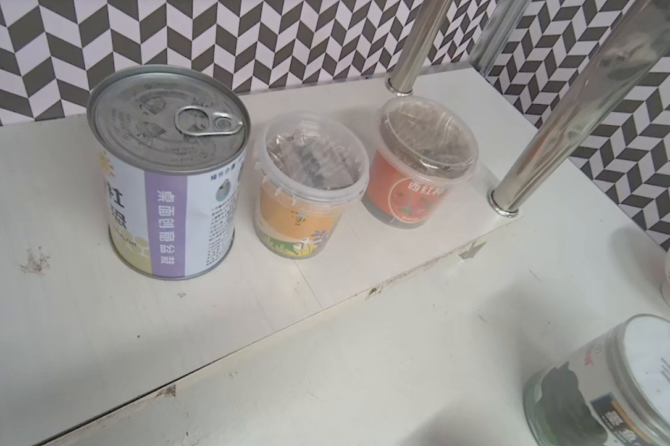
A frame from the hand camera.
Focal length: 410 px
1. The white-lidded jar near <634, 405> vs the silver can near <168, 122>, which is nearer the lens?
the silver can
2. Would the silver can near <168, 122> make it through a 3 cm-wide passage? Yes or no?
no
